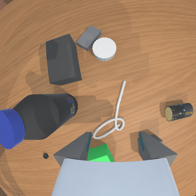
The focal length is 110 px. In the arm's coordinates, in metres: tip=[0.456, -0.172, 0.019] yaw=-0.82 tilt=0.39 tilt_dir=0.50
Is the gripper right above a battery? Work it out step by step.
Battery: at (178, 111)
Where the gripper would land: (111, 121)
Error right in the image ≈ 0.134 m
Error up in the image ≈ 0.019 m
Image right, in the arm's axes = (cos(yaw), sin(yaw)) = (cos(-0.82), sin(-0.82)) = (0.682, -0.731)
Image up, in the arm's axes = (-sin(yaw), cos(yaw)) = (0.731, 0.682)
Move = error right · image right + error up · image up = 0.134 · (0.682, -0.731) + 0.019 · (0.731, 0.682) = (0.105, -0.085) m
Goal = tip + move = (0.456, -0.172) + (0.105, -0.085) = (0.561, -0.257) m
Distance to move = √(0.105² + (-0.085)²) = 0.135 m
Lined up (within 0.02 m)? 0.135 ≥ 0.02, so no
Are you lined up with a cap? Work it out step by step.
Cap: at (104, 49)
Where the gripper would land: (111, 121)
Error right in the image ≈ -0.015 m
Error up in the image ≈ 0.138 m
Image right, in the arm's axes = (cos(yaw), sin(yaw)) = (cos(-0.82), sin(-0.82)) = (0.682, -0.731)
Image up, in the arm's axes = (-sin(yaw), cos(yaw)) = (0.731, 0.682)
Move = error right · image right + error up · image up = -0.015 · (0.682, -0.731) + 0.138 · (0.731, 0.682) = (0.091, 0.105) m
Goal = tip + move = (0.456, -0.172) + (0.091, 0.105) = (0.547, -0.067) m
Distance to move = √(0.091² + 0.105²) = 0.139 m
Lined up (within 0.02 m)? 0.139 ≥ 0.02, so no
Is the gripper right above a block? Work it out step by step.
Block: at (62, 60)
Where the gripper would land: (111, 121)
Error right in the image ≈ -0.081 m
Error up in the image ≈ 0.107 m
Image right, in the arm's axes = (cos(yaw), sin(yaw)) = (cos(-0.82), sin(-0.82)) = (0.682, -0.731)
Image up, in the arm's axes = (-sin(yaw), cos(yaw)) = (0.731, 0.682)
Move = error right · image right + error up · image up = -0.081 · (0.682, -0.731) + 0.107 · (0.731, 0.682) = (0.023, 0.132) m
Goal = tip + move = (0.456, -0.172) + (0.023, 0.132) = (0.479, -0.040) m
Distance to move = √(0.023² + 0.132²) = 0.134 m
Lined up (within 0.02 m)? 0.134 ≥ 0.02, so no
